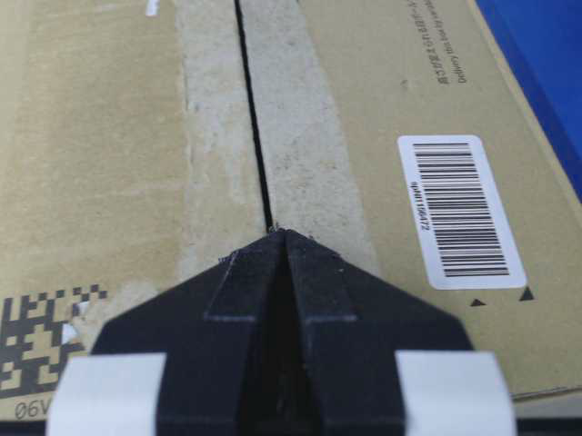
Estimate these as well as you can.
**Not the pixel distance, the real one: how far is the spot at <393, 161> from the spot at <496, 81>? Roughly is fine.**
2 inches.

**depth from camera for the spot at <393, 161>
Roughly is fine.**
7 inches.

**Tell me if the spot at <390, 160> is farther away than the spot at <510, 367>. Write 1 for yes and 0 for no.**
1

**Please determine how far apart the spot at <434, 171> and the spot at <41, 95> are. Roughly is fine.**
5 inches.

